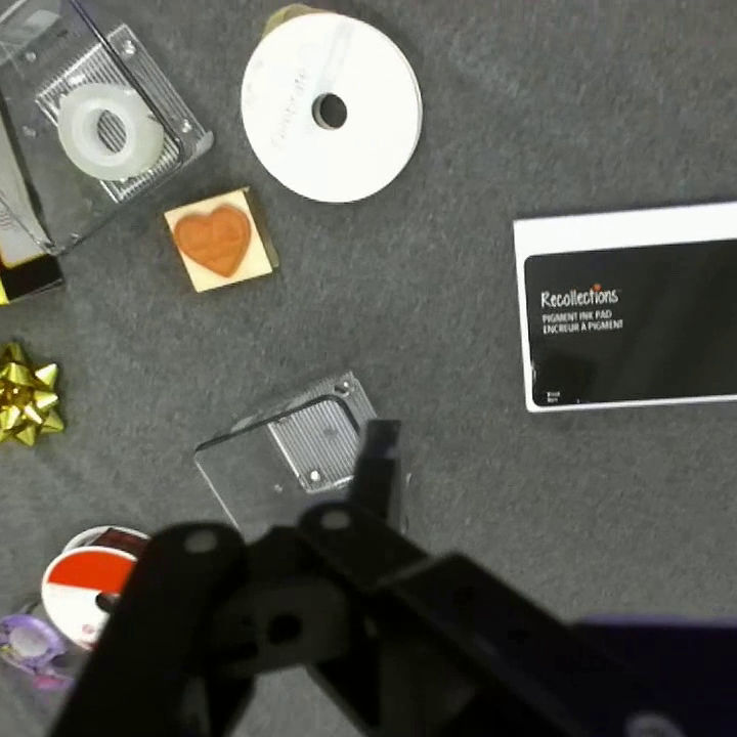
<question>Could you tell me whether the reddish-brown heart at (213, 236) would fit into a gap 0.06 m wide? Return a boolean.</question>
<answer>true</answer>
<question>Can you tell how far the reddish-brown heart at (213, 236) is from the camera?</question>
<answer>44.7 cm</answer>
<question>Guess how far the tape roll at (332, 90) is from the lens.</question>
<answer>41.4 cm</answer>
